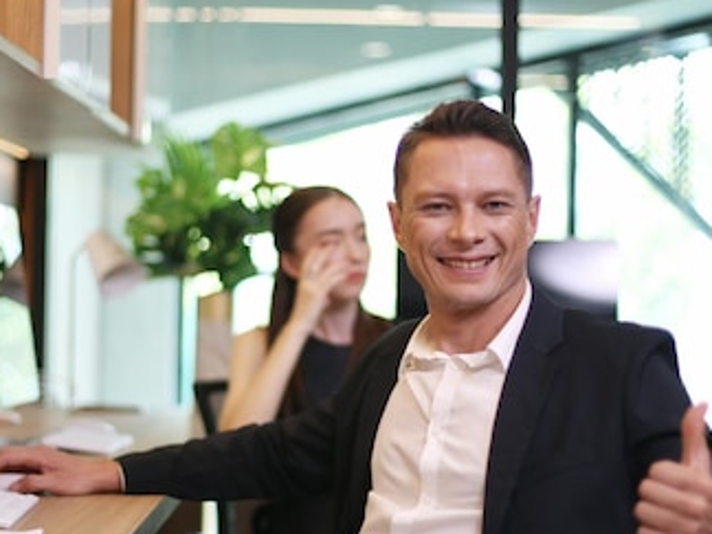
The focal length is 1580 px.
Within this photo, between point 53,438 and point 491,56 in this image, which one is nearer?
point 53,438

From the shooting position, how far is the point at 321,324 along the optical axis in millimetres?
3878

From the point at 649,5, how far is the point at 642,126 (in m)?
0.41

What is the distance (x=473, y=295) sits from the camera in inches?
92.7

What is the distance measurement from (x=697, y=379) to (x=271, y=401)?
211 cm

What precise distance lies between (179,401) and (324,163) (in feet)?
3.29

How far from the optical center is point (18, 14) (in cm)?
333

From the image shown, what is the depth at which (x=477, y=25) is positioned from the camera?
17.7ft

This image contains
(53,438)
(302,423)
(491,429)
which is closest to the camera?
(491,429)

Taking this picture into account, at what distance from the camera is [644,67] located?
5362 millimetres

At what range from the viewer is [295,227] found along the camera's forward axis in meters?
4.01

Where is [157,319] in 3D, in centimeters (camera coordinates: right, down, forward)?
(-71, 19, 563)

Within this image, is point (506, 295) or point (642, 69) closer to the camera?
point (506, 295)

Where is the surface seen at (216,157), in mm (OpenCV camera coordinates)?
(-471, -371, 5325)

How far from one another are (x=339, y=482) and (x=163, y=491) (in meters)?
0.35

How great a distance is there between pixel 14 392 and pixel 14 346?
13 cm

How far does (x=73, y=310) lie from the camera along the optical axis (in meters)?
5.69

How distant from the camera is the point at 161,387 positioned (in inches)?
222

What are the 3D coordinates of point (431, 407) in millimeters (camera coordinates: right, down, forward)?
(113, 210, 2356)

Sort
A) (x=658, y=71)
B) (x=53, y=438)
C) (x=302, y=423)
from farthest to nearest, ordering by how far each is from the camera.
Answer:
(x=658, y=71), (x=53, y=438), (x=302, y=423)

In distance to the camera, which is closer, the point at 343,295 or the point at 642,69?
the point at 343,295

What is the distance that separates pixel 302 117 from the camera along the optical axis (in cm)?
550

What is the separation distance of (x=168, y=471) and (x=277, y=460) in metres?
0.19
